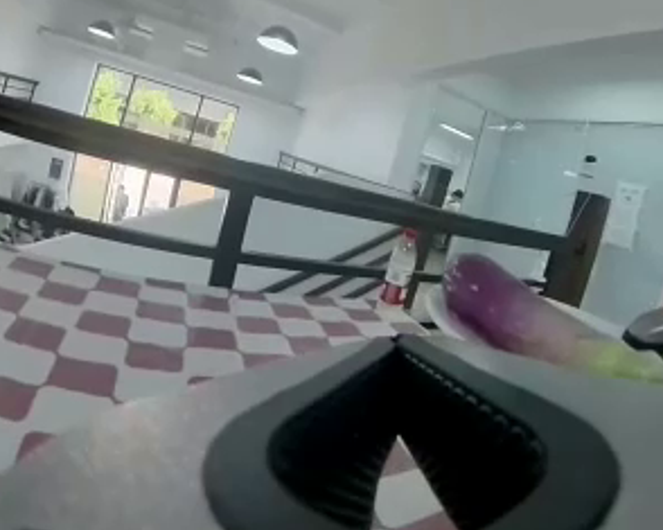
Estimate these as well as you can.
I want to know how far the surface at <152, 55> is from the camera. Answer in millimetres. 5270 mm
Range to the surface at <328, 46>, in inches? 213.9 in
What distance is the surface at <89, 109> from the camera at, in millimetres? 5451 mm
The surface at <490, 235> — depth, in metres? 1.205 m
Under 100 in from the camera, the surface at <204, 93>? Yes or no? no
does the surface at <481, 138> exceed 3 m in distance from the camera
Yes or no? yes
